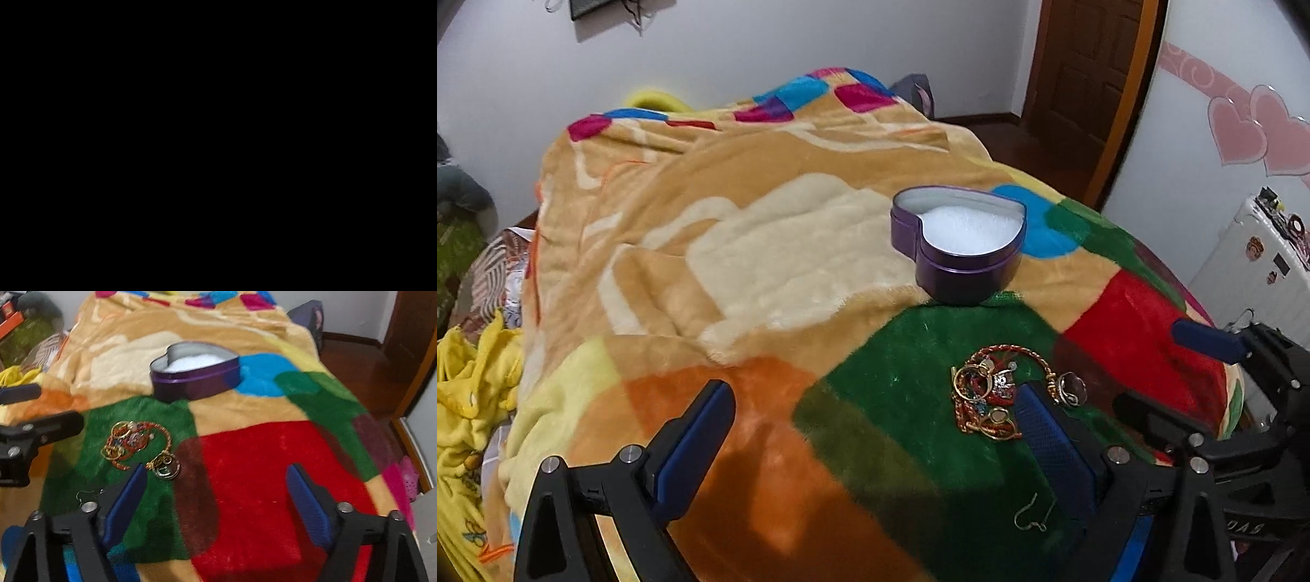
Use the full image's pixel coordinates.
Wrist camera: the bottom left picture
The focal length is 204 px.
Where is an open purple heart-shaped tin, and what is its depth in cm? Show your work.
Location: (194, 378)
Opposite edges: (149, 374), (240, 366)
Span in the image = sqrt((240 - 149)^2 + (374 - 366)^2) = 91 px
Actual span: about 9.8 cm
Distance from the camera = focal length * actual span / span in the image = 204 * 9.8 / 91 = 22.0 cm
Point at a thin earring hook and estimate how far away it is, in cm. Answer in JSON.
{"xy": [78, 494], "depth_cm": 12.8}
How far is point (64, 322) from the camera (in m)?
1.323
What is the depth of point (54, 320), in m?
1.277
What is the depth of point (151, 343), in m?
0.330
